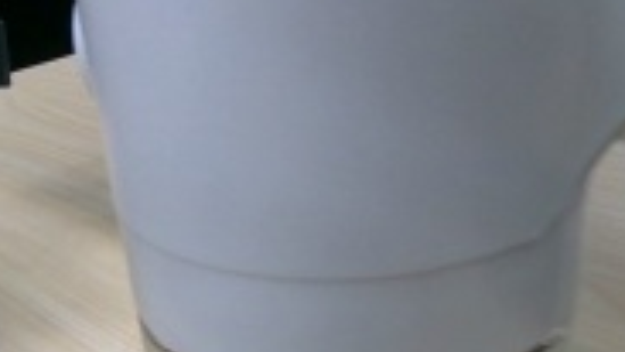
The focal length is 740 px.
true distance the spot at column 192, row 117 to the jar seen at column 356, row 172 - 1.8 centimetres.
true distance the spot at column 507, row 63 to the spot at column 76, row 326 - 24.9 centimetres.
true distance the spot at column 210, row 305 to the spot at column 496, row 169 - 3.8 centimetres.
